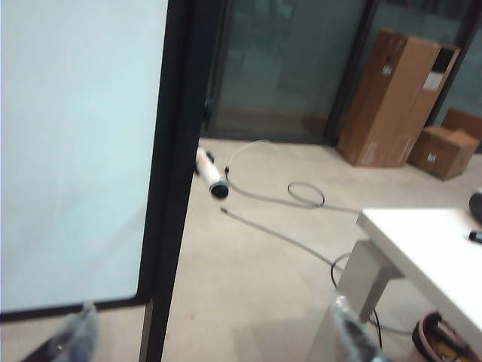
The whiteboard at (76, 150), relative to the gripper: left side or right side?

left

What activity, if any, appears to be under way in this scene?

No manipulation task is evident, as the camera appears merely to be viewing or moving through a room.

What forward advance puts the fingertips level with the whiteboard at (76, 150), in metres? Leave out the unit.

0.189

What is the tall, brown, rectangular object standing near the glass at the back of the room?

It is a large cardboard box.

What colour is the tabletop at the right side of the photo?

The tabletop is white.

